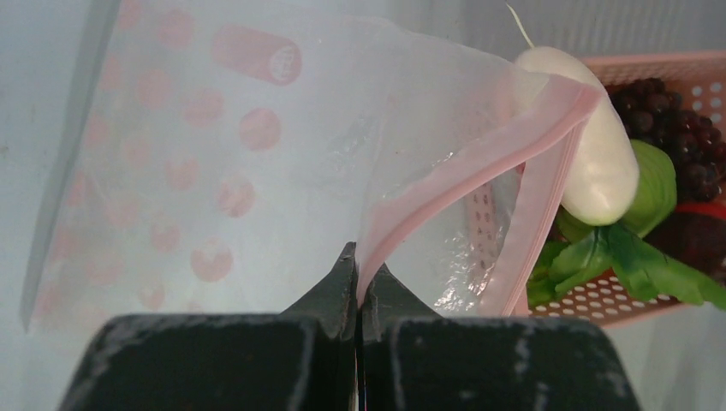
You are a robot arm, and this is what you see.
> Estimate how far the spot at (346,20) lies from the spot at (197,282) in the physical scene. Answer in centimeters. Roughly is fine. Say it as you would aloud.
twenty-four centimetres
> Could you check which is nearer to the camera, the spot at (256,379) or the spot at (197,282)?
the spot at (256,379)
> Can you tell how far the spot at (679,106) is from the camera in centimeters? Roughly is fine. Say it as you would aloud.
thirty-three centimetres
> For this photo, is the spot at (346,20) or the spot at (63,129) closer to the camera?
the spot at (63,129)
> What is the direct line distance between the spot at (47,288) and the spot at (256,379) in centimeters? Roughly is fine. Say it as you would aloud.
thirty-one centimetres
> Work out how far the spot at (47,288) is from the camera's viewpoint. Answer in centimeters. Roughly is fine. Say it as you would aloud.
twenty-five centimetres
> Checking: how far is the spot at (311,188) from my camera right now in centimeters? Roughly is fine. Say it as you would aloud.
thirty centimetres
